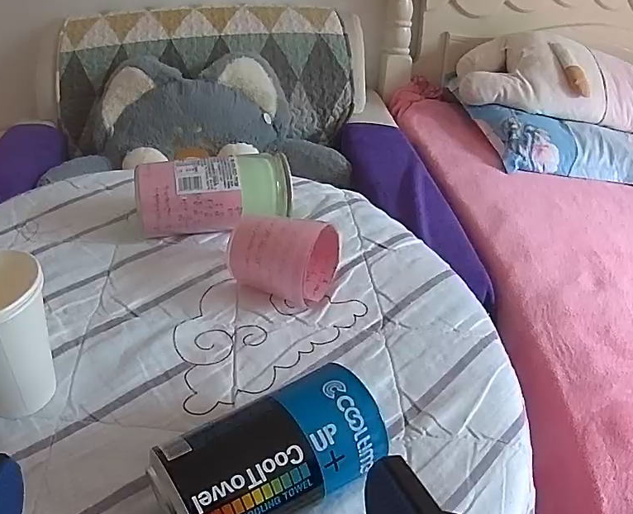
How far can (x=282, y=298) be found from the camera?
15.49 inches

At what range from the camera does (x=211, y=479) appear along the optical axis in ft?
0.671

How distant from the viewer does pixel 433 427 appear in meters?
0.308

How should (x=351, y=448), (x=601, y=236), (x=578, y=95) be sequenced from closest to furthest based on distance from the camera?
(x=351, y=448) < (x=601, y=236) < (x=578, y=95)

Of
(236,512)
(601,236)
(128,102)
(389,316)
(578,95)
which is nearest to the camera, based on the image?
(236,512)

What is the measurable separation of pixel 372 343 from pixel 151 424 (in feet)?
0.541

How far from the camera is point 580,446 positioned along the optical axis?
50.7cm

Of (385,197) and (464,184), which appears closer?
(385,197)

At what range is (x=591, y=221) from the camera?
88.6 cm

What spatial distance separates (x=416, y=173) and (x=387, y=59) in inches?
18.98

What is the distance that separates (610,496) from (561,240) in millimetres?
466

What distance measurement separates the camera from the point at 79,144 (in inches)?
41.46

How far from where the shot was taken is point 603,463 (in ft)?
1.587

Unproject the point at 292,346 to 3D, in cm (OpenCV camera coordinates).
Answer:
(-1.6, 6.3, 35.5)

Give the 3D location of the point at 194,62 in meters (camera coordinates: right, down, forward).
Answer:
(-0.247, -0.437, 1.052)

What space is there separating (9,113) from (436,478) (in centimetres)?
145.0

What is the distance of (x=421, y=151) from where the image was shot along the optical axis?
1075mm

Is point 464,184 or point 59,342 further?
point 464,184

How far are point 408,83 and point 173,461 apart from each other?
49.21 inches

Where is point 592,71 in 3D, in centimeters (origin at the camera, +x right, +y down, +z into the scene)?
(71.1, -47.2, 108.5)

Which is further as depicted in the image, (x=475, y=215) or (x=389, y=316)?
(x=475, y=215)

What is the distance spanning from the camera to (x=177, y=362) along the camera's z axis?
0.332 meters

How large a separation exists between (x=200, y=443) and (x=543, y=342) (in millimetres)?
547
